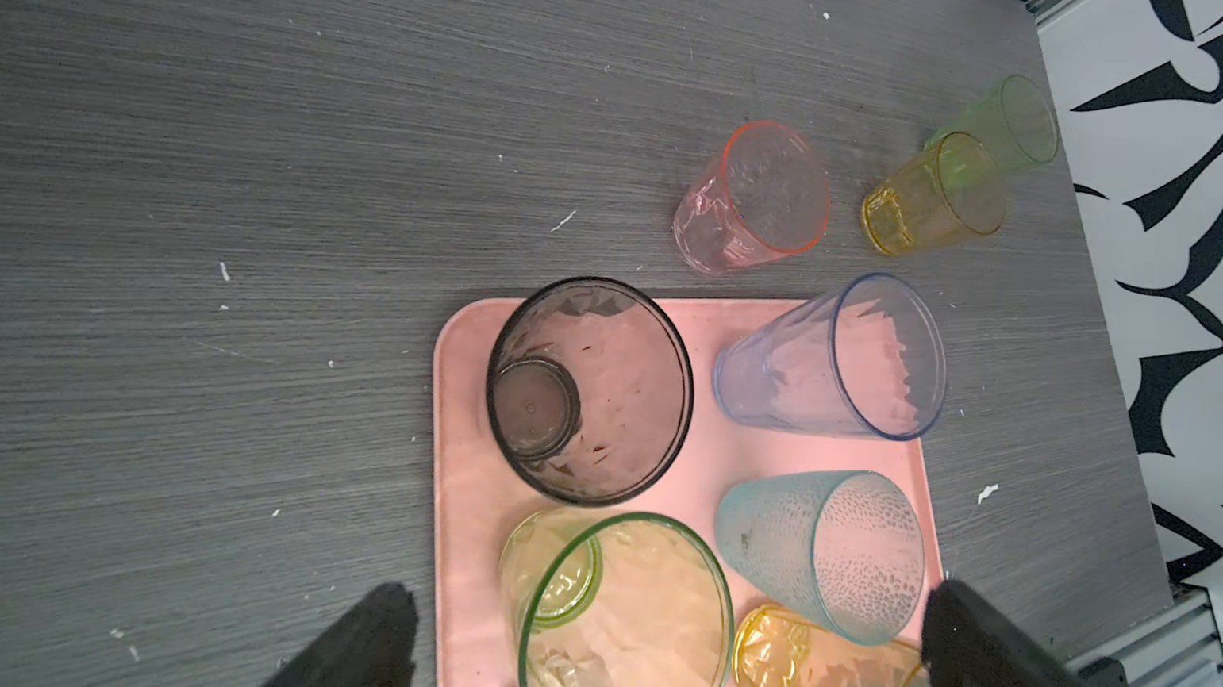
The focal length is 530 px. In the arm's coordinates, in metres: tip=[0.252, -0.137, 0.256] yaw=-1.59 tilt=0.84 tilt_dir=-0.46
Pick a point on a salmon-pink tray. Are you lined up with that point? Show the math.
Salmon-pink tray: at (484, 499)
Going straight down, the gripper lands at: (479, 519)
Error right in the image ≈ 0.002 m
Error up in the image ≈ 0.010 m
Image right, in the arm's axes = (cos(yaw), sin(yaw)) = (cos(-1.59), sin(-1.59)) = (-0.019, -1.000)
Image up, in the arm's axes = (-sin(yaw), cos(yaw)) = (1.000, -0.019)
Move = error right · image right + error up · image up = 0.002 · (-0.019, -1.000) + 0.010 · (1.000, -0.019) = (0.010, -0.002) m
Goal = tip + move = (0.252, -0.137) + (0.010, -0.002) = (0.262, -0.139) m
Length of the move = √(0.010² + (-0.002)²) = 0.010 m
Lined up (within 0.02 m)? 0.010 < 0.02, so yes
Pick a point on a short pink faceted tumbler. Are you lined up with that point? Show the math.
Short pink faceted tumbler: at (733, 235)
Going straight down, the gripper lands at: (479, 519)
Error right in the image ≈ 0.130 m
Error up in the image ≈ 0.157 m
Image right, in the arm's axes = (cos(yaw), sin(yaw)) = (cos(-1.59), sin(-1.59)) = (-0.019, -1.000)
Image up, in the arm's axes = (-sin(yaw), cos(yaw)) = (1.000, -0.019)
Move = error right · image right + error up · image up = 0.130 · (-0.019, -1.000) + 0.157 · (1.000, -0.019) = (0.155, -0.133) m
Goal = tip + move = (0.252, -0.137) + (0.155, -0.133) = (0.407, -0.270) m
Length of the move = √(0.155² + (-0.133)²) = 0.204 m
Lined up (within 0.02 m)? 0.204 ≥ 0.02, so no
